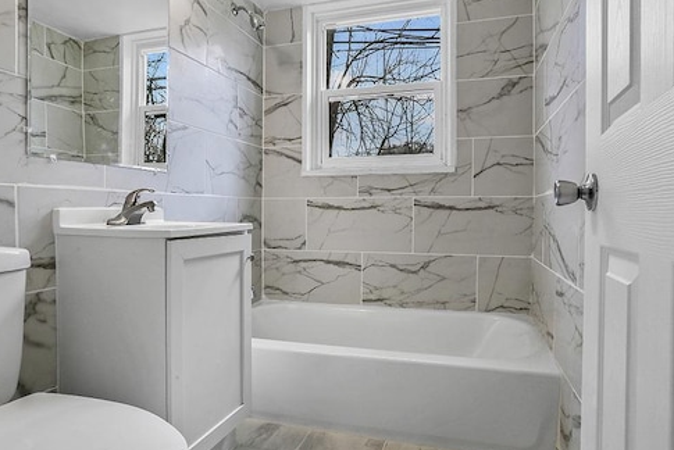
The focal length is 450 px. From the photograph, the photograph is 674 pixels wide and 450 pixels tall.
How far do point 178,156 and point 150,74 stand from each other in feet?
1.27

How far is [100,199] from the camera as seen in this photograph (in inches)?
64.7

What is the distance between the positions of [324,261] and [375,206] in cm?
48

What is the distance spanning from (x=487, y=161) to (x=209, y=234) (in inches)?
68.1

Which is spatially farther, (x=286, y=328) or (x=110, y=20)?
(x=286, y=328)

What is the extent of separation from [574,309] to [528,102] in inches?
54.0

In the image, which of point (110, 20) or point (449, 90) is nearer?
point (110, 20)

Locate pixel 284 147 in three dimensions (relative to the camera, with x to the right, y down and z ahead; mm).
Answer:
(-346, -503, 2891)

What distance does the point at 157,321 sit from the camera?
1293mm

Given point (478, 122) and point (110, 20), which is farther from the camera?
point (478, 122)

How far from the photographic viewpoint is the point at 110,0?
1703mm

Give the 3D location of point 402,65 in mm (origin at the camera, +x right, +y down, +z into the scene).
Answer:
(407, -997, 2792)

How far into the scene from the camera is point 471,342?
97.4 inches

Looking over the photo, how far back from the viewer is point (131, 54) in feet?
5.87

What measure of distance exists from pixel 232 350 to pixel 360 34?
2192mm

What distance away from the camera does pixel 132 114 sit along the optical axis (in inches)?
71.1

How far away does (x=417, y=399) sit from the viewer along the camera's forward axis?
1.81 meters

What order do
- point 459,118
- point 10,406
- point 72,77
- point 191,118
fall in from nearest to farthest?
1. point 10,406
2. point 72,77
3. point 191,118
4. point 459,118

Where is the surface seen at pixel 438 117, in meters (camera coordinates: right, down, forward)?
(0.61, -0.64, 2.67)

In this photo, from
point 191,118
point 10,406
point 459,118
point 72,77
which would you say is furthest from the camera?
point 459,118

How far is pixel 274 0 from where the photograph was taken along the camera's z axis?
2785mm

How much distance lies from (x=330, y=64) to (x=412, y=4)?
0.61m

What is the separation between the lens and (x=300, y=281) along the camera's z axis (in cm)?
289
